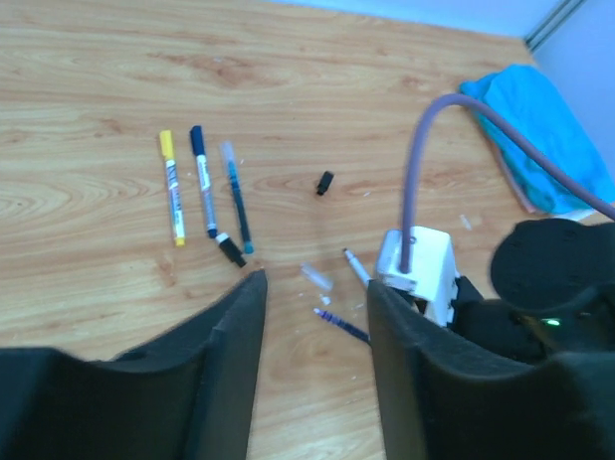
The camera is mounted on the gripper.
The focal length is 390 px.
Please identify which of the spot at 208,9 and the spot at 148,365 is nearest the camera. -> the spot at 148,365
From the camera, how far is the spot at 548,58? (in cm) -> approximately 84.6 cm
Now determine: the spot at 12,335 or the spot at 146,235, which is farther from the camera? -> the spot at 146,235
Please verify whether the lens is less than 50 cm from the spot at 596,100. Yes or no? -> no
